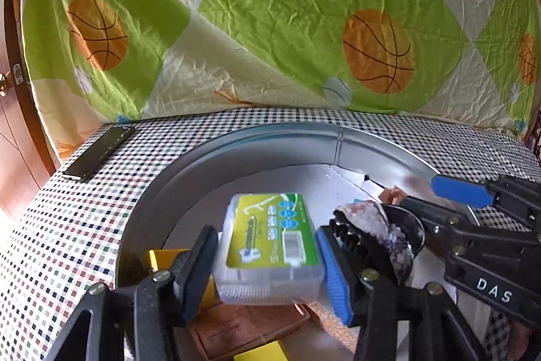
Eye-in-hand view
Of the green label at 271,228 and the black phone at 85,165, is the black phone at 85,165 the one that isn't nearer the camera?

Yes

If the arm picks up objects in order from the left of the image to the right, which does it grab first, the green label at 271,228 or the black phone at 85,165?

The black phone

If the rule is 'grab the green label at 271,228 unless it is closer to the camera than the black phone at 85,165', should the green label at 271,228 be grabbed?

No

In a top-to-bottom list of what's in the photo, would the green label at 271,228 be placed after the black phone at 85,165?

Yes

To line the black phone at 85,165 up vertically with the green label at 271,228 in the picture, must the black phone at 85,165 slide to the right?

Yes

